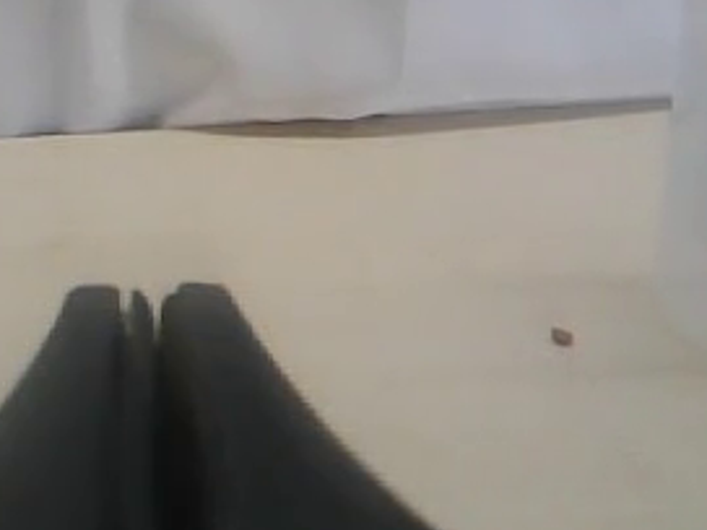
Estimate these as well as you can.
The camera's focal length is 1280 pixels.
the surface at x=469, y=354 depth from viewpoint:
21 inches.
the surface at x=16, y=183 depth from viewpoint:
26 inches.
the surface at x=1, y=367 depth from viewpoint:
20 inches.
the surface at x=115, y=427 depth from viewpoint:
3 inches.
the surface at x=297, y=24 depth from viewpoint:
27 inches.
